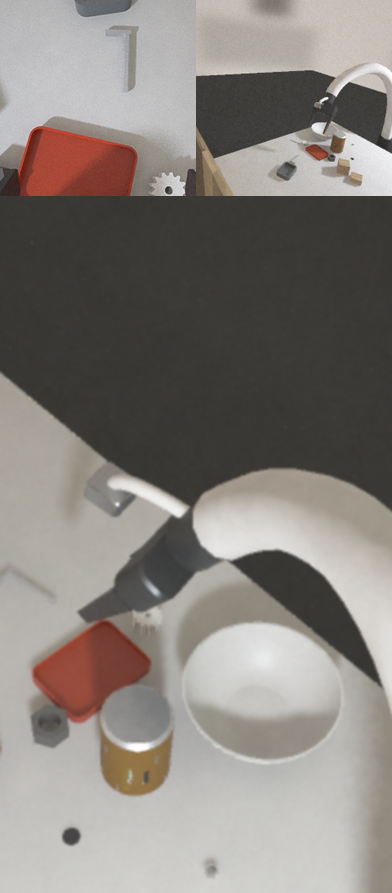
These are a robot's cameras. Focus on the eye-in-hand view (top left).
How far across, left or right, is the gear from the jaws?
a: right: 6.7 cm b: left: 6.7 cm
a
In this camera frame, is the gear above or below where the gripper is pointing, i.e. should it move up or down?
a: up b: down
b
